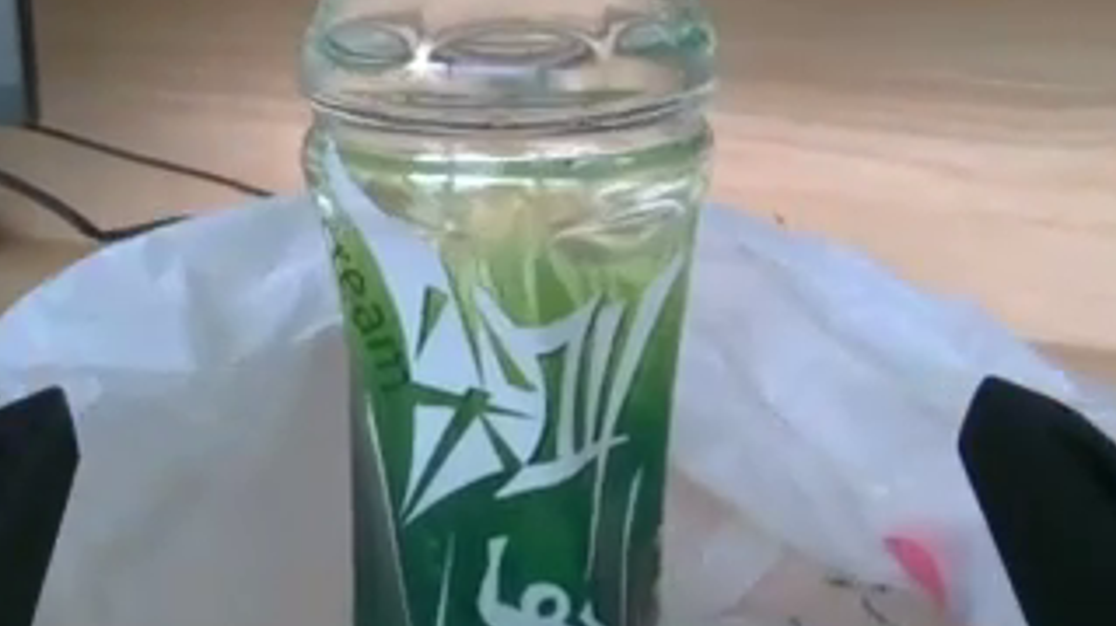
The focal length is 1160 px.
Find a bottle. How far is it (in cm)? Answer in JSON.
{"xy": [505, 54], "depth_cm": 16.4}
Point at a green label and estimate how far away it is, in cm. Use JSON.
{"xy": [512, 333], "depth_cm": 18.2}
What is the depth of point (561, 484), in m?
0.199
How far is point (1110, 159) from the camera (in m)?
0.473
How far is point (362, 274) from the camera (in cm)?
18.6
